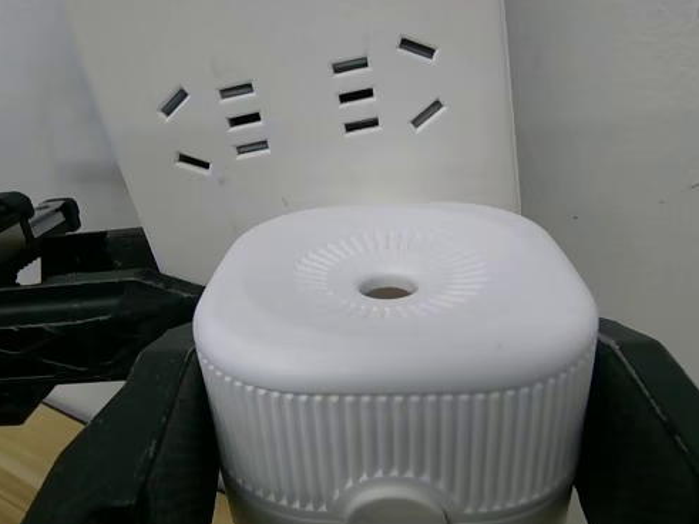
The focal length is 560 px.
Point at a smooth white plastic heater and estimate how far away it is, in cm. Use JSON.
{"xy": [397, 353], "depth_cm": 6.4}
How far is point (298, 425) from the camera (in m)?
0.066
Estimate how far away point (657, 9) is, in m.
0.129
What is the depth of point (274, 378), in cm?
6.5
